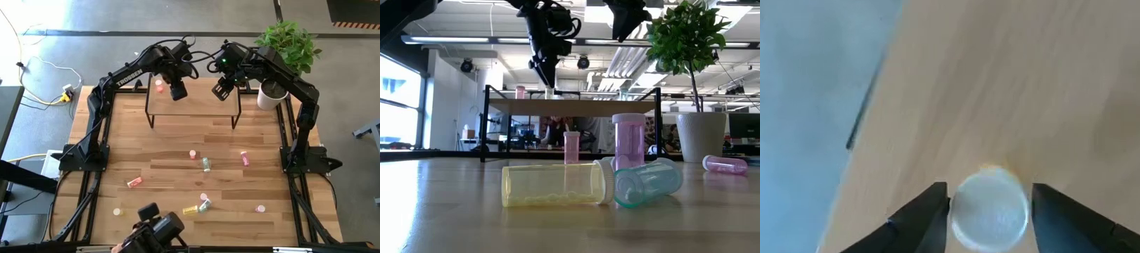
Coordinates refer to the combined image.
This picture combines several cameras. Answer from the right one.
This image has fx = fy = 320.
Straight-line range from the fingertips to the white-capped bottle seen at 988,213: 1.4 centimeters.
